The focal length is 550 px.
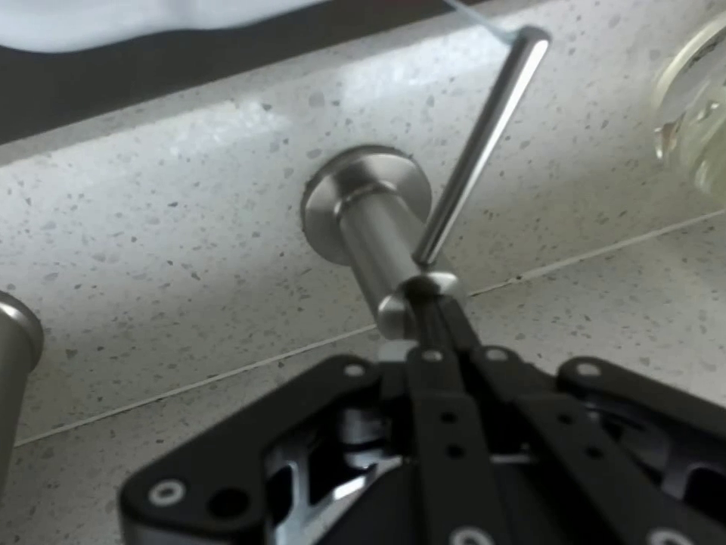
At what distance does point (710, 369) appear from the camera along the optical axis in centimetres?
22.1

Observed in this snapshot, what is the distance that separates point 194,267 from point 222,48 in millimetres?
80

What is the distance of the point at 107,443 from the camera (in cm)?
23.5

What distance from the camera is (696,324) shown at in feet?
0.78

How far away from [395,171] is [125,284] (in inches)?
4.34

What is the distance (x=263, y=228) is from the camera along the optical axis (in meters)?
0.21

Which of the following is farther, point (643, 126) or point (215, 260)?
point (643, 126)

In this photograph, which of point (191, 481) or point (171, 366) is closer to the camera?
point (191, 481)

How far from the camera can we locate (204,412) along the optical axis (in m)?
0.24

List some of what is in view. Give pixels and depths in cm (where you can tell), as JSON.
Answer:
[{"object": "desk", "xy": [143, 235], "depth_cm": 19.5}, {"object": "pale strand", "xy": [483, 19]}, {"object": "pump", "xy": [380, 238], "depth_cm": 18.4}]

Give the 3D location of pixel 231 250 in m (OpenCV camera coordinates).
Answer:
(-0.051, -0.009, 0.210)

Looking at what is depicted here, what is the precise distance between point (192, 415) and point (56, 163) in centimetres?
12.2

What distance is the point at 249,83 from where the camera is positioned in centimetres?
17.9

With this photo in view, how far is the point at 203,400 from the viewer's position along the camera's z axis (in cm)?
24.5

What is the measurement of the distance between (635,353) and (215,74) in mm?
193

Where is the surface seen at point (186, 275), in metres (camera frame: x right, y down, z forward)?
(-0.069, 0.001, 0.212)

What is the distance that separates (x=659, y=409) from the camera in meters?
0.11

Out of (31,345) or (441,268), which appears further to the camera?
(31,345)
